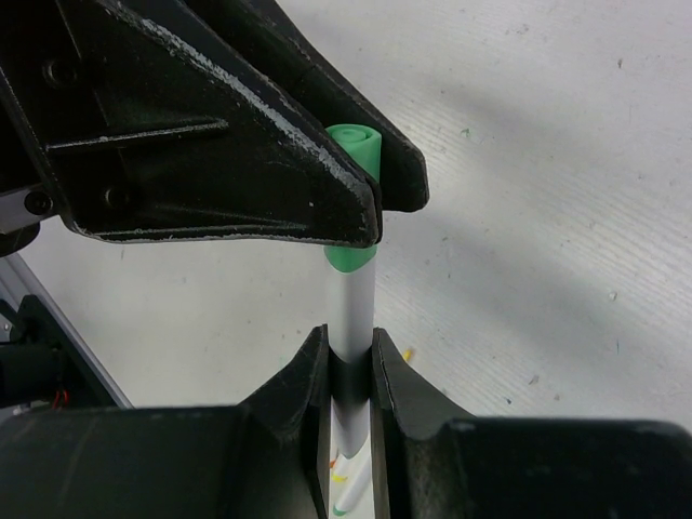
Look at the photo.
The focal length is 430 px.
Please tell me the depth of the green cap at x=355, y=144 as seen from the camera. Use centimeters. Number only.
9.1

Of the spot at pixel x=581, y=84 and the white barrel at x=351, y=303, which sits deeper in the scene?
spot at pixel x=581, y=84

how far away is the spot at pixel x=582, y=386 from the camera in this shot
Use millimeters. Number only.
239

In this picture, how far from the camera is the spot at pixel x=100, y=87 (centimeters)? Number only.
9.7

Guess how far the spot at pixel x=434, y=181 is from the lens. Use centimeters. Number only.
28.2

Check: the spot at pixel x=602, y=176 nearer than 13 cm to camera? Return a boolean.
false

